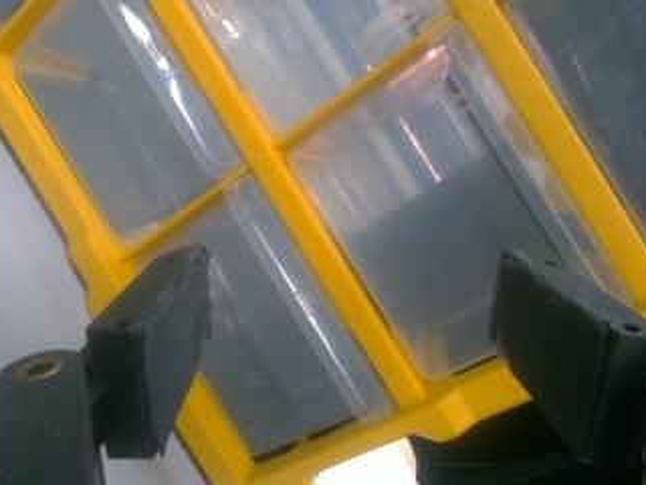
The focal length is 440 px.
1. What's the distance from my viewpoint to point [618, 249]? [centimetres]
15.4
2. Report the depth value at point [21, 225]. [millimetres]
200
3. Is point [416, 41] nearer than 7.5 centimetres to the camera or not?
No.
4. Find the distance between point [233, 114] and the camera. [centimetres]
18.0
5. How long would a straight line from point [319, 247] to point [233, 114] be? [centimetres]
6.6
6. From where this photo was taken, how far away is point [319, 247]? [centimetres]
18.1
